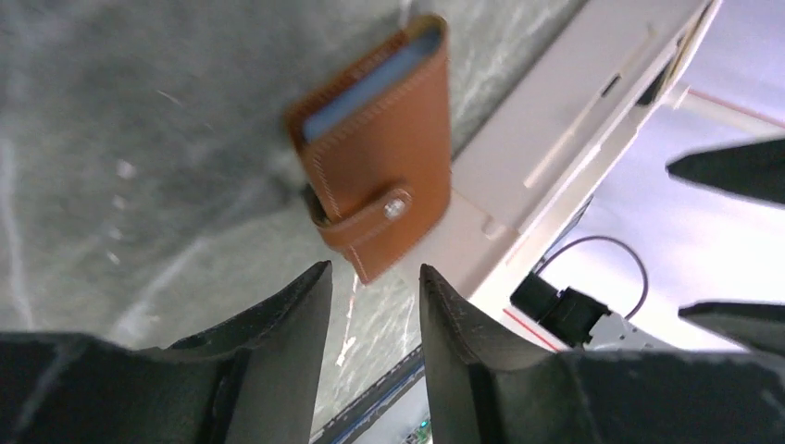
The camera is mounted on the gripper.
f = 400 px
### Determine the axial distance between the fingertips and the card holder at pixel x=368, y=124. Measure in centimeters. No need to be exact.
3 centimeters in the pointing direction.

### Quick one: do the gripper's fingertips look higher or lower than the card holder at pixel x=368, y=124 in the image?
In the image, the gripper's fingertips appear lower than the card holder at pixel x=368, y=124.

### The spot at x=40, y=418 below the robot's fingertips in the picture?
Yes.

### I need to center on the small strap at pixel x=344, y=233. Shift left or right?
Easy: left.

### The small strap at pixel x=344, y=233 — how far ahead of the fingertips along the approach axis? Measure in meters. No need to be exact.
Still 0.02 meters.

